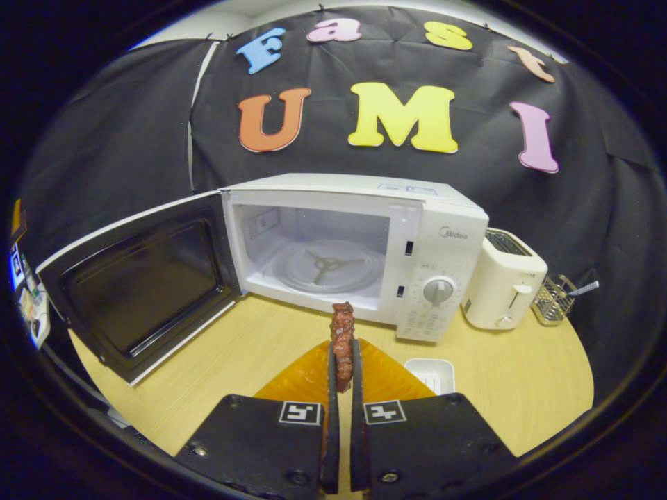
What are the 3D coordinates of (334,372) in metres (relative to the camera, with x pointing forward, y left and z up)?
(0.098, -0.001, -0.071)

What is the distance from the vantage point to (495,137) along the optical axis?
46.5cm

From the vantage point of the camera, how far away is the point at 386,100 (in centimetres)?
53.8

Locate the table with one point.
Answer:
(513, 375)

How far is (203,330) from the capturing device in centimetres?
32.7

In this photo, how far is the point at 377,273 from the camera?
17.72 inches

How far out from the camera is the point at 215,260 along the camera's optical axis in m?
0.347

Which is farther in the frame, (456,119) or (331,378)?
(456,119)

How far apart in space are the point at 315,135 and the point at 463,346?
76.3 cm

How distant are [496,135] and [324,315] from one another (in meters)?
0.755

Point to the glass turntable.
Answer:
[322,267]

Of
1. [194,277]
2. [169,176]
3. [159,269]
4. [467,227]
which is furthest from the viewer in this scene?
[169,176]

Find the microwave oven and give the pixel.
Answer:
[374, 243]

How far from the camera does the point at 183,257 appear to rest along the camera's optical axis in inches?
11.20

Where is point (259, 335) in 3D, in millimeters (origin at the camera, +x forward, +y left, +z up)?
(334, 125, -163)

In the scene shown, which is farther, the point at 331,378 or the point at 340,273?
the point at 340,273

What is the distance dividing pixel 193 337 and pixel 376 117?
79.1cm

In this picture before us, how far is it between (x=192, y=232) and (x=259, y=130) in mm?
604

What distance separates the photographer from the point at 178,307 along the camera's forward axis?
281mm

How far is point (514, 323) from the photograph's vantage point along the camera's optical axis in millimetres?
299

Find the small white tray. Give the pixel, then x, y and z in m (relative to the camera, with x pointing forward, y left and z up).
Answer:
[431, 374], at (0.236, -0.132, -0.190)
